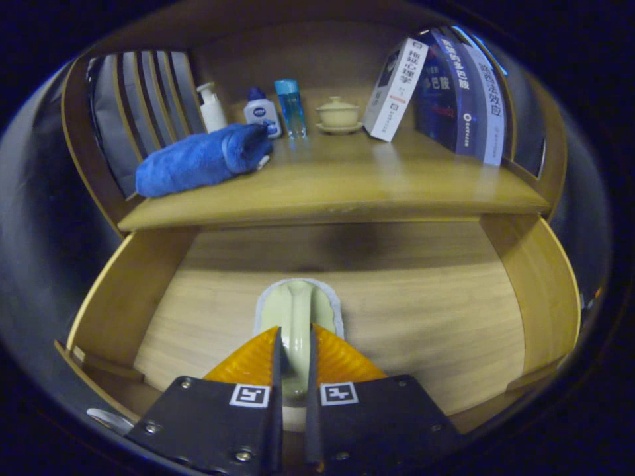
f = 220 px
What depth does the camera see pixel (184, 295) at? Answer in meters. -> 0.239 meters
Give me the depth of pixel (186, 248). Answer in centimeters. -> 30.5 centimeters
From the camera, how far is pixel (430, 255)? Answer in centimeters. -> 25.2 centimeters
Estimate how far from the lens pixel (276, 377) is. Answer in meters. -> 0.075 meters
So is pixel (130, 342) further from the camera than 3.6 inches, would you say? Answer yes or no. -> yes
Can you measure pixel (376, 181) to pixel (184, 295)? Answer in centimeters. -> 27.7 centimeters
